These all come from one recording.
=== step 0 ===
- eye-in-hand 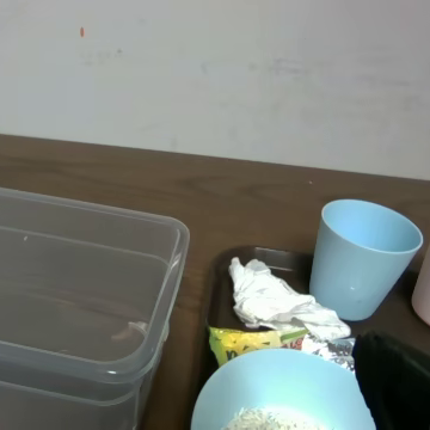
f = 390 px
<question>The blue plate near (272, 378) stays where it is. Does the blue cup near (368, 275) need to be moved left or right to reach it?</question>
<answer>Left</answer>
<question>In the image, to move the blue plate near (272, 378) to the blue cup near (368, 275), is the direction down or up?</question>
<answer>Up</answer>
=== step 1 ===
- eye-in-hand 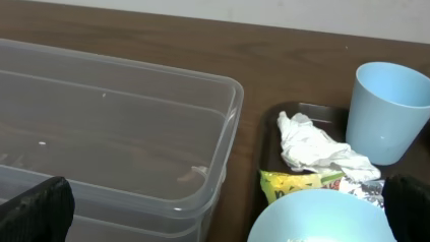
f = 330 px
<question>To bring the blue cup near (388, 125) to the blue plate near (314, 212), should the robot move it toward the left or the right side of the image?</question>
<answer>Left</answer>
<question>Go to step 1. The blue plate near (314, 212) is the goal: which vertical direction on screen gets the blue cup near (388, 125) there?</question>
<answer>Down</answer>
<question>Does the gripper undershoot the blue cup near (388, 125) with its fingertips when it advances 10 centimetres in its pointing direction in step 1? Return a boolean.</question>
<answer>True</answer>
